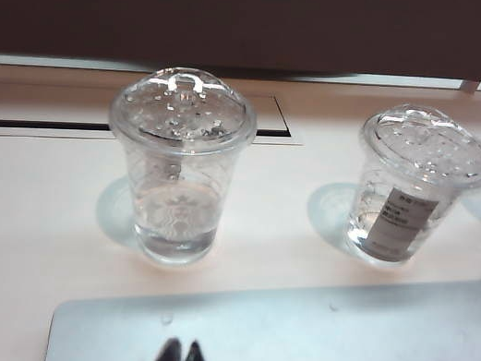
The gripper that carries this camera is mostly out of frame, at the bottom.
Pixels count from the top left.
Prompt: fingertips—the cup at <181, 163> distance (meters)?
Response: about 0.168 meters

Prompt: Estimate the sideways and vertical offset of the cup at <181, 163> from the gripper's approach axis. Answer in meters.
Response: 0.019 meters left and 0.031 meters down

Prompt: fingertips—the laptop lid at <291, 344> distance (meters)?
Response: about 0.191 meters

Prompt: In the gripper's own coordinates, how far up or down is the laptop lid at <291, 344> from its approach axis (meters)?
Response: 0.138 meters down

